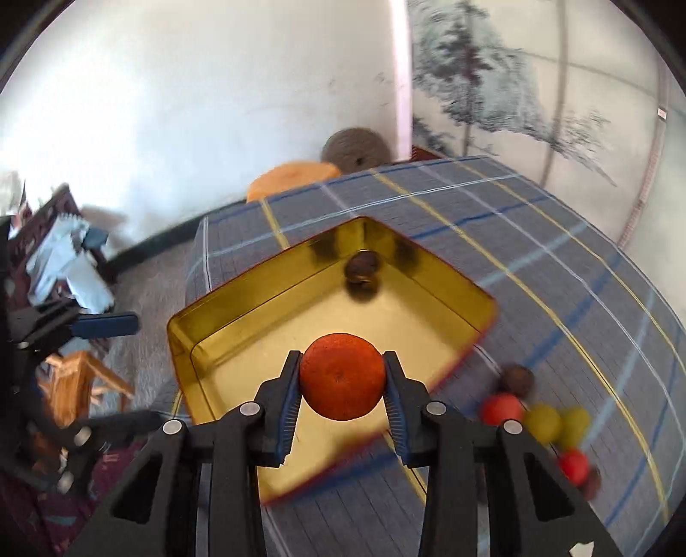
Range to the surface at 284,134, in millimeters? The surface at 284,134 sits 1346 millimeters from the camera.
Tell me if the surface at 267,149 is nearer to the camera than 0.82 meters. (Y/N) N
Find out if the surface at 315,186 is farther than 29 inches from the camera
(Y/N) N
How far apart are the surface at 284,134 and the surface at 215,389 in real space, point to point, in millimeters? As the crow flies, the surface at 284,134 to the surface at 215,389 is 1544 millimeters.
